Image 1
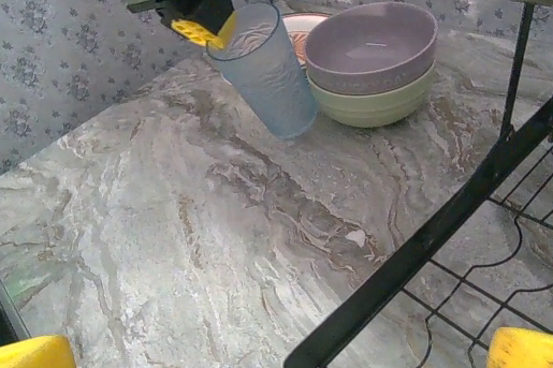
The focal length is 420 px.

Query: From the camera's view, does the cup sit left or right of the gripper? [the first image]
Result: left
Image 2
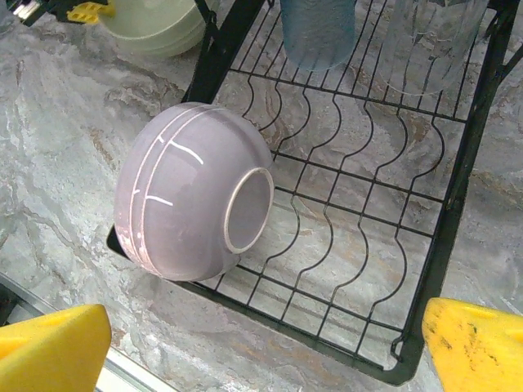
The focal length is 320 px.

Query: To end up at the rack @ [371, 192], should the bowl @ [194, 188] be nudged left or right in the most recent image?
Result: right
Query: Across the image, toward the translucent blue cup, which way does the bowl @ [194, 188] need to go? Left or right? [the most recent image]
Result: right
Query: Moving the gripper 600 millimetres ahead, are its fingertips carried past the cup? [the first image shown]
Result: yes
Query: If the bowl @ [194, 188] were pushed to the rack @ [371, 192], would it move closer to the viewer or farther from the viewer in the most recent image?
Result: farther
